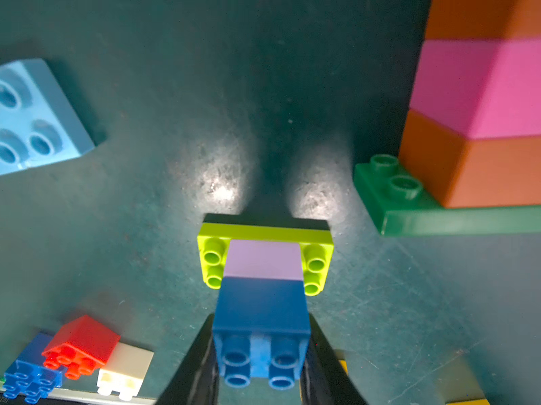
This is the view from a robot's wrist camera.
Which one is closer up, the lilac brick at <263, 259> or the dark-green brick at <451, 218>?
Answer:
The dark-green brick is the nearer one.
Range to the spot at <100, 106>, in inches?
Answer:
About 3.2 in.
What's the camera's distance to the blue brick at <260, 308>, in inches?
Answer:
About 2.9 in from the camera.
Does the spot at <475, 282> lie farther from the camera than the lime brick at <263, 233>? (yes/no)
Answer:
Yes
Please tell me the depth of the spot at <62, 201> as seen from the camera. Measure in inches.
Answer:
Roughly 4.1 in.
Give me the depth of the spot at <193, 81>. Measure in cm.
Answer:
It's roughly 7.8 cm from the lens.
